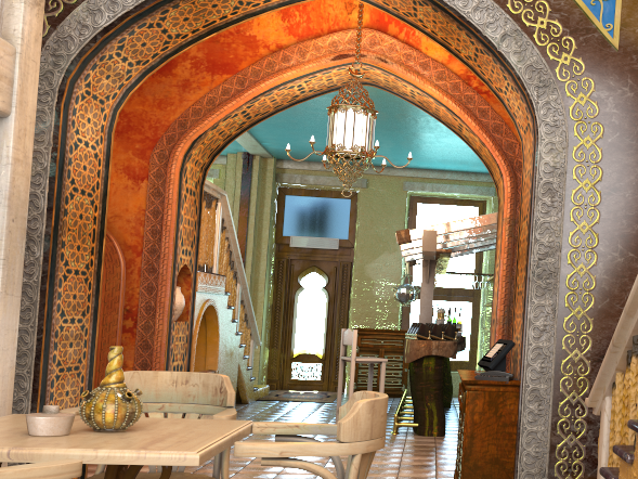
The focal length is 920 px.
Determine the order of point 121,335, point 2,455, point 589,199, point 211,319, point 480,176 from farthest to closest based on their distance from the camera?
point 480,176, point 211,319, point 121,335, point 589,199, point 2,455

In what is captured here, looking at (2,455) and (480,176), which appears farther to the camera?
(480,176)

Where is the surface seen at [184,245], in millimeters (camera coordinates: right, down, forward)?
(-1463, 83, 11303)

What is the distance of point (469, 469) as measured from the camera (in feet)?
23.7

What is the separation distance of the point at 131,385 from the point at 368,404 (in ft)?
5.82

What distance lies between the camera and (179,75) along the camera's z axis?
1098 centimetres

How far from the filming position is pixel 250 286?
59.4 ft

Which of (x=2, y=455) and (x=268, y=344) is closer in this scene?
(x=2, y=455)

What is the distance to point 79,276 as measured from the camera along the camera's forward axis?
8248mm

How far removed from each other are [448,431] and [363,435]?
890 cm

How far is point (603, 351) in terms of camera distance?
7.08 m

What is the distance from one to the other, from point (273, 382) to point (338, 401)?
19.7 feet

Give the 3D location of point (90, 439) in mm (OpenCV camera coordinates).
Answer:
(-809, 749, 3734)

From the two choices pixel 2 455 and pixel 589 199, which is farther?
pixel 589 199

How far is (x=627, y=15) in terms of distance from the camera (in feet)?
23.9

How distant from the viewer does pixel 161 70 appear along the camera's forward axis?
11.0 meters

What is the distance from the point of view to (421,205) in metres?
18.5

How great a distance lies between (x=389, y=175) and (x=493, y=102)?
7.87 meters

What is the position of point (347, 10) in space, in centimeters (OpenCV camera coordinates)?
(29, -250, 1055)

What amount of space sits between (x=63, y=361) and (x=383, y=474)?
9.81 ft

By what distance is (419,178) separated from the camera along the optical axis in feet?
60.3

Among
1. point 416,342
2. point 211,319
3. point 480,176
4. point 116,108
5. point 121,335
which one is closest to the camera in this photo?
point 116,108

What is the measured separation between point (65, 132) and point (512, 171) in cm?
477
